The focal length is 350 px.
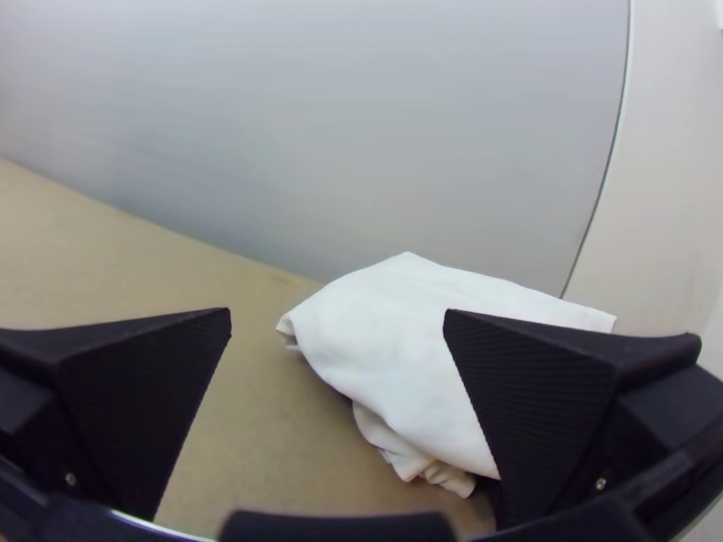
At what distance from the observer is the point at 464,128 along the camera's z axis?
1.830ft

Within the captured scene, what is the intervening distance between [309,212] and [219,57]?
0.331 m

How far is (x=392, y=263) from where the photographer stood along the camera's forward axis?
0.401 metres

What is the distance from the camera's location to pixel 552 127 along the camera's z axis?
566 millimetres

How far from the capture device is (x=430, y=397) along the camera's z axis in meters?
0.193

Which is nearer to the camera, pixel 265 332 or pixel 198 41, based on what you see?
pixel 265 332

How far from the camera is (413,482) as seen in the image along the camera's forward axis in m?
0.233

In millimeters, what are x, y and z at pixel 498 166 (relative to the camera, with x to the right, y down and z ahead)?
(258, -188, 585)

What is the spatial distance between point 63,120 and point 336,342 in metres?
0.752

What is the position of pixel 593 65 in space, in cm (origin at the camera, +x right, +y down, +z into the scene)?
(51.8, -41.9, 52.0)

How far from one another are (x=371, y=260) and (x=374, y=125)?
0.785 feet

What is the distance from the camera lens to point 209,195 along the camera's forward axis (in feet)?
1.862

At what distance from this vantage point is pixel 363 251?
0.621 metres

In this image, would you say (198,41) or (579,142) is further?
(579,142)

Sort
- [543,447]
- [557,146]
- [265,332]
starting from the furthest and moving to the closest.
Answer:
[557,146] → [265,332] → [543,447]

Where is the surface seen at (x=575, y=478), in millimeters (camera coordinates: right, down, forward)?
(42, 42, 49)

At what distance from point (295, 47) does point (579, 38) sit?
23.53 inches

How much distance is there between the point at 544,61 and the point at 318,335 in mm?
652

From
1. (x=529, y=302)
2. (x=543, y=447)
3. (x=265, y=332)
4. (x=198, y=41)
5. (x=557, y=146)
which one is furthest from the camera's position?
(x=557, y=146)

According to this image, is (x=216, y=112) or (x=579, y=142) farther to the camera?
(x=579, y=142)

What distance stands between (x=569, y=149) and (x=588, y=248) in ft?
0.750

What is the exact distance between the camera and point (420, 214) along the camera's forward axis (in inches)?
23.87

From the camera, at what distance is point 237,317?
1.228 ft
